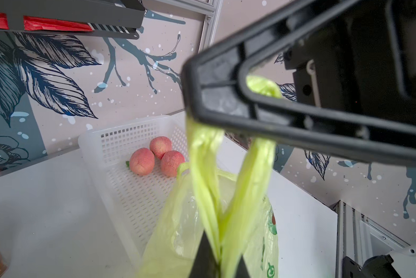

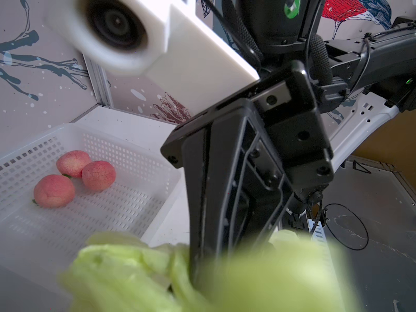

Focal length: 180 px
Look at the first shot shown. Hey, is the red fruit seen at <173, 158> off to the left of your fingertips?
yes

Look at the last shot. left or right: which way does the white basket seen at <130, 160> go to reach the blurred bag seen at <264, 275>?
right

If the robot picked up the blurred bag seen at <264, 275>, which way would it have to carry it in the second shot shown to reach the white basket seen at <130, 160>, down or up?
up

